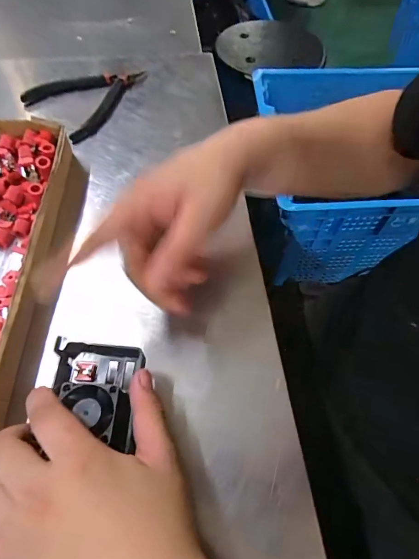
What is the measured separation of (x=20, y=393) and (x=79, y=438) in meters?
0.11

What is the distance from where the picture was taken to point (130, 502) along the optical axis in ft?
0.60

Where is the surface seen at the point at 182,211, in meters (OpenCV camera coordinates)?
(-0.019, -0.047, 0.263)

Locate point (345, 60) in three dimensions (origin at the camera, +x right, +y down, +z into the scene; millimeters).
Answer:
(617, -965, 1684)

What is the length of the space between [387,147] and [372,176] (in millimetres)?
28

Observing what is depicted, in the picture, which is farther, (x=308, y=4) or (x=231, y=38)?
(x=308, y=4)

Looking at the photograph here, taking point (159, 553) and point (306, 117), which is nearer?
point (159, 553)

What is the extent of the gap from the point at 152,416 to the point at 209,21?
1.83 m

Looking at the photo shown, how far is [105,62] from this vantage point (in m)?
0.52

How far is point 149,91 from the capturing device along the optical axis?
0.48 m

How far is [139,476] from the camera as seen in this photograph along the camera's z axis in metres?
0.20

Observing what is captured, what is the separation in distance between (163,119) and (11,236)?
0.752ft

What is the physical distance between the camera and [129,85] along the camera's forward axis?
1.580ft

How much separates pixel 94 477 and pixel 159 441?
0.142ft

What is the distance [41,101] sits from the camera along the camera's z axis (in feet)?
1.51

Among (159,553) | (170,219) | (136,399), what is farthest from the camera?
(170,219)

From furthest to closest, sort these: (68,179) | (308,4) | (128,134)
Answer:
1. (308,4)
2. (128,134)
3. (68,179)

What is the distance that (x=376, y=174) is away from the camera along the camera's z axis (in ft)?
1.20

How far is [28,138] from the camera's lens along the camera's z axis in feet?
1.26

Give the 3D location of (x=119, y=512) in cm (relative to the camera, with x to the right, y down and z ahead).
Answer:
(-4.8, 12.5, 17.8)

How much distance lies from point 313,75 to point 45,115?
0.63m

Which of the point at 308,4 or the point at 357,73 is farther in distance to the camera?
the point at 308,4

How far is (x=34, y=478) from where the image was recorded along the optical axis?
0.19m
